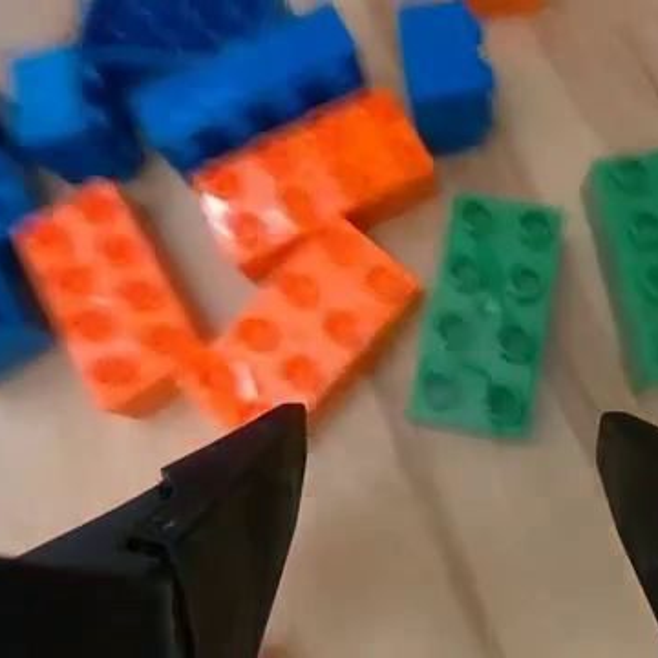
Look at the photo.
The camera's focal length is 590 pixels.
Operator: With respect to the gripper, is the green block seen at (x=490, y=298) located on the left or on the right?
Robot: right
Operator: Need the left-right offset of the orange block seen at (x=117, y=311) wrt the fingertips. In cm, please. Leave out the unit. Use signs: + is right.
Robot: -9.2
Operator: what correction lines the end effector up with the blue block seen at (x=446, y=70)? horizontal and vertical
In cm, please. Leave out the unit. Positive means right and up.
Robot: (0.0, 6.8)
